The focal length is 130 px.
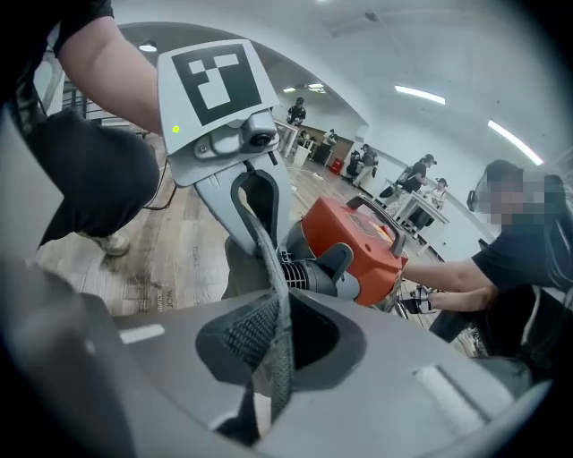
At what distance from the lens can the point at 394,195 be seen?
91.21 inches

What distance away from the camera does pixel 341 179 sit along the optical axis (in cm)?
416.9

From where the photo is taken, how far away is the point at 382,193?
8.011 feet

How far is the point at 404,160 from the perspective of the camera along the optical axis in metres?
3.149

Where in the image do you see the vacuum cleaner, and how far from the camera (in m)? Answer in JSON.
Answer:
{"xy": [358, 241], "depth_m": 0.188}

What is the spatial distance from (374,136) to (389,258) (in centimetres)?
555.4

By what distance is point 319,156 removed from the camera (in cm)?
523.8

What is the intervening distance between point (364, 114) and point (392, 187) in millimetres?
3118

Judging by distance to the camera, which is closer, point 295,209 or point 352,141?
point 295,209

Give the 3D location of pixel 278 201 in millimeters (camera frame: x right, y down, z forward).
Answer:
(-10, -25, 145)

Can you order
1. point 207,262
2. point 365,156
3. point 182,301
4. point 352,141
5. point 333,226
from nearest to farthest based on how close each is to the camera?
1. point 333,226
2. point 182,301
3. point 207,262
4. point 365,156
5. point 352,141

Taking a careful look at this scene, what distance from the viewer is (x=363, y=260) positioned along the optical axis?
0.178 metres

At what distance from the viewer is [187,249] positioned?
1.588 feet

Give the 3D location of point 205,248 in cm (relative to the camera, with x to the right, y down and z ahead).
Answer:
(-35.9, 10.3, 52.9)

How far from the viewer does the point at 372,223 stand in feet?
0.971

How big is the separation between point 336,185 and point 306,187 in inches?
54.83

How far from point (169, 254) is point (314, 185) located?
1993 millimetres

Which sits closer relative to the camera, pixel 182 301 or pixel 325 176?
pixel 182 301
